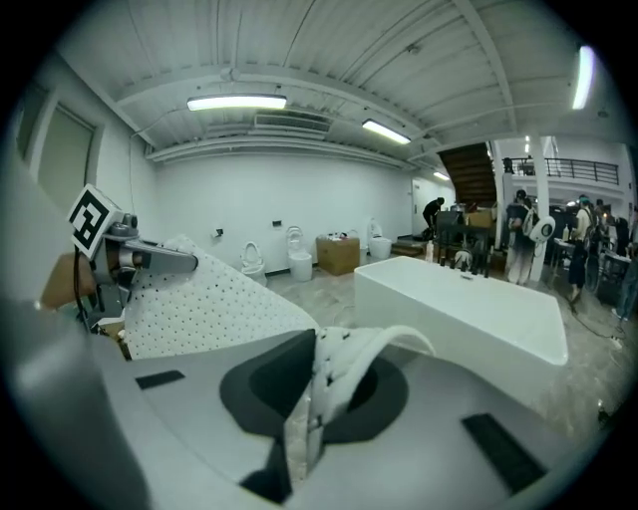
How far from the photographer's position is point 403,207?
14.685ft

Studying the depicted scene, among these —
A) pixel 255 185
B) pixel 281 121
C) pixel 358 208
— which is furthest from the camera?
pixel 358 208

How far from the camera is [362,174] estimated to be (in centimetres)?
362.4

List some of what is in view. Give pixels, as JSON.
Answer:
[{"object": "mat", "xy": [344, 364]}]

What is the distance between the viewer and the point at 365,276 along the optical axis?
1.243 metres

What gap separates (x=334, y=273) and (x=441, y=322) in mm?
2212

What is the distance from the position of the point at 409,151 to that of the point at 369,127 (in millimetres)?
2308

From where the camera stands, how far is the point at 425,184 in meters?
4.866

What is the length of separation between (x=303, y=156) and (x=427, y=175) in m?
5.134

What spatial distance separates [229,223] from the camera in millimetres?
2602

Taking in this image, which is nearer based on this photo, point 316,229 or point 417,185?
point 316,229

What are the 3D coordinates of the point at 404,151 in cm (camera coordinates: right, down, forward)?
(236.2, -293.0, 340.8)

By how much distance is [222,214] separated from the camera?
2.517m

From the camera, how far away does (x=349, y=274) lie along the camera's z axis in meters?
2.817

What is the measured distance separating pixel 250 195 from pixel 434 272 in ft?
10.216

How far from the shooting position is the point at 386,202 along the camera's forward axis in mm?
4118

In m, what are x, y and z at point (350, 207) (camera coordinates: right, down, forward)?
(0.754, -1.207, 3.632)

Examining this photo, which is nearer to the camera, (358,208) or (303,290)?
(303,290)
